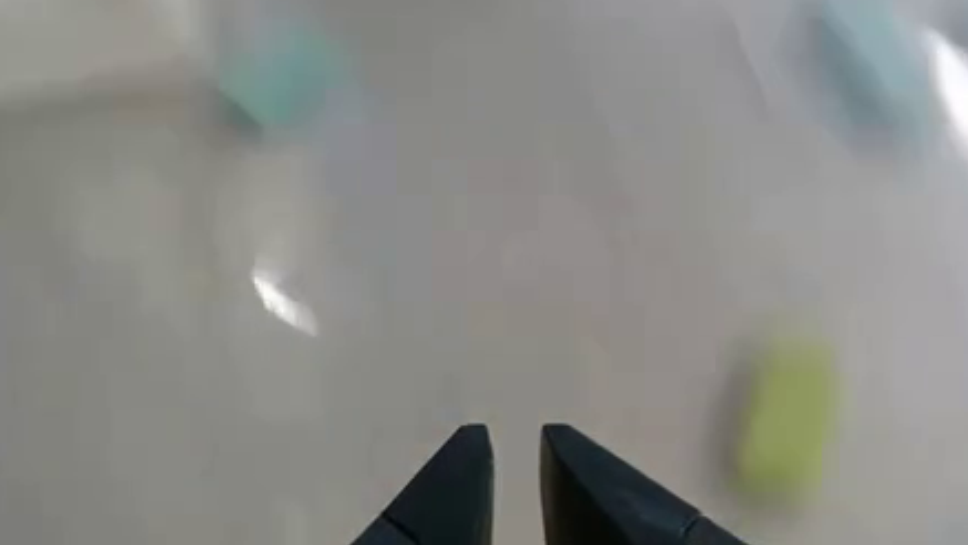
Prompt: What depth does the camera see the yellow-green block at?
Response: 27.6 cm

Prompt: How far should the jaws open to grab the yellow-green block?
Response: 3.3 cm

